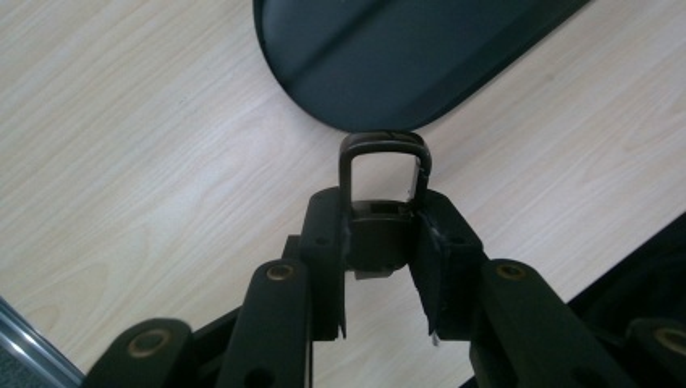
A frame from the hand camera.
Work out how far the spot at pixel (350, 118) is from the camera's viewpoint. Tell me briefly.
The camera sees the spot at pixel (350, 118) at a depth of 24.6 cm.
Work out how far the spot at pixel (647, 233) is from the camera's viewpoint. Tell me briefly.
The camera sees the spot at pixel (647, 233) at a depth of 27.2 cm.
Work out how far the spot at pixel (636, 248) is from the camera's viewpoint. Tell me briefly.
The camera sees the spot at pixel (636, 248) at a depth of 28.0 cm.
Work out how far the spot at pixel (382, 286) is from the camera's viewpoint. Tell me briefly.
The camera sees the spot at pixel (382, 286) at a depth of 26.5 cm.
Work out how far the spot at pixel (75, 78) is from the camera's viewpoint. Tell me briefly.
The camera sees the spot at pixel (75, 78) at a depth of 23.1 cm.
